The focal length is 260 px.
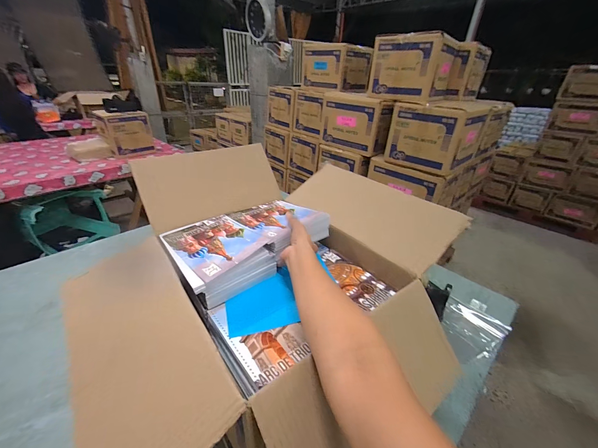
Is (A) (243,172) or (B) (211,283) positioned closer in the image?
(B) (211,283)

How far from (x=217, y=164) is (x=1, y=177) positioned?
2030 mm

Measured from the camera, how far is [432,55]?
4.573 feet

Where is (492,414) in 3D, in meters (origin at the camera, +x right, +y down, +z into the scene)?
(0.995, 0.979, 1.349)

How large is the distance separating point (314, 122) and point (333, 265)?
1654 millimetres

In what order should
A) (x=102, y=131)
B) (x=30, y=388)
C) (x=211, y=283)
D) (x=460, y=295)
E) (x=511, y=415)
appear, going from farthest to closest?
(x=102, y=131) > (x=511, y=415) > (x=460, y=295) > (x=30, y=388) > (x=211, y=283)

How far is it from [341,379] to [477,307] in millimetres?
748

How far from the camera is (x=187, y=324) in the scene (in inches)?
14.29

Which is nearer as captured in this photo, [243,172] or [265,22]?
[243,172]

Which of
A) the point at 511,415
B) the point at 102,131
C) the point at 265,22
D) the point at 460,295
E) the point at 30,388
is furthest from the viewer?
the point at 265,22

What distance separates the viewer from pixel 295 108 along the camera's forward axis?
84.00 inches

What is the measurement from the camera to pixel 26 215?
1626 millimetres

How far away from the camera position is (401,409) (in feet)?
0.703

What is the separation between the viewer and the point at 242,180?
0.680 meters

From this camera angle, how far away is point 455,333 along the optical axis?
701 mm

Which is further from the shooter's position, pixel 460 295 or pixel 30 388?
pixel 460 295

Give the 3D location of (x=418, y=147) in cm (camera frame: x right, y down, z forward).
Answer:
(63.2, -40.4, 138.8)

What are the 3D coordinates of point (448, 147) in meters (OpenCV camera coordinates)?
(0.729, -0.372, 1.277)

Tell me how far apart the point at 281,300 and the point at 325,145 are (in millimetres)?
1567

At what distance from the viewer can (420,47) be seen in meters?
1.425

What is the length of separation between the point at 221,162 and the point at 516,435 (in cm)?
185.2

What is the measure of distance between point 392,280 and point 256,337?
272 mm

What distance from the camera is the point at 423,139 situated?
53.45 inches
